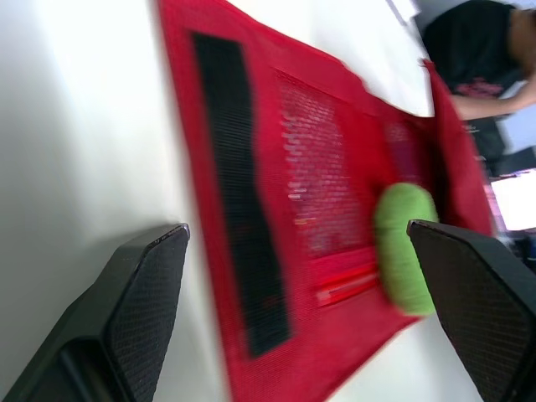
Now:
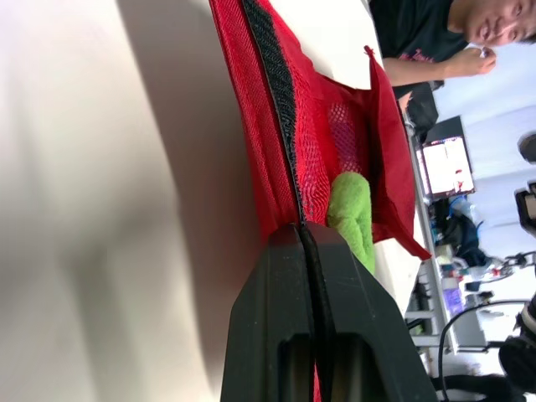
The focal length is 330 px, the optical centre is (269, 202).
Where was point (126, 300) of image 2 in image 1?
hidden
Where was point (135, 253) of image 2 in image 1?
hidden
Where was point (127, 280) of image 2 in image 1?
hidden
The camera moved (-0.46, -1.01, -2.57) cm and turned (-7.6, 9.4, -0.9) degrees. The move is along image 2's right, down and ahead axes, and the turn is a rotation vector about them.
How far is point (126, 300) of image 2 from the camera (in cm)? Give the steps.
Match in image 1: hidden, so can't triangulate
Depth by eye ≈ 10.7 cm
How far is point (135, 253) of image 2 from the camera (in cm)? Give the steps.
Match in image 1: hidden, so can't triangulate
Depth by eye ≈ 11.3 cm
